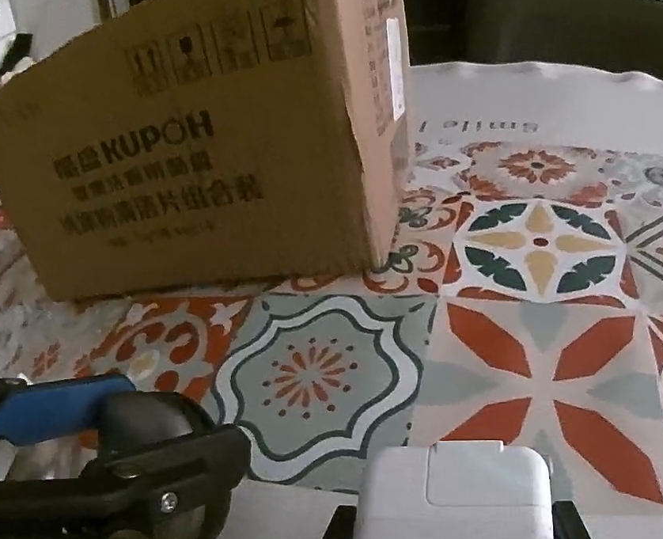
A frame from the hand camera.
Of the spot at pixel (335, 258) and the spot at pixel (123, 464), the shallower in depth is the spot at pixel (123, 464).
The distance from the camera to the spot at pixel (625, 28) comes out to 61.7cm.
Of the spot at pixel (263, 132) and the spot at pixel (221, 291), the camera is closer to the spot at pixel (263, 132).
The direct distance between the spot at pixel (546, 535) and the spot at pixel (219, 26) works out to 19.9cm.
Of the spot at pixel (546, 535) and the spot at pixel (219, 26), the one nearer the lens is the spot at pixel (546, 535).
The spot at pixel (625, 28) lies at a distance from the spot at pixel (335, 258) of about 70.7cm.
